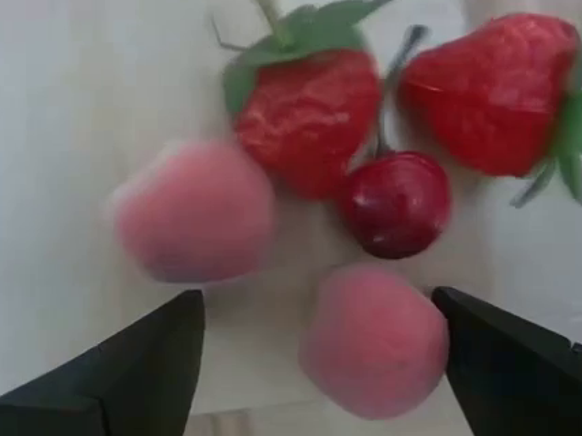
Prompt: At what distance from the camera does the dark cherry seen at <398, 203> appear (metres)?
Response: 0.092

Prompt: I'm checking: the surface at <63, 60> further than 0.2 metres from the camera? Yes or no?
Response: No

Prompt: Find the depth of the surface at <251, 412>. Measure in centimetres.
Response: 11.3

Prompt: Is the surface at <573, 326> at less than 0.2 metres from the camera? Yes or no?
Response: Yes

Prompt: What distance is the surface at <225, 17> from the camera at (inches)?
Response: 4.2

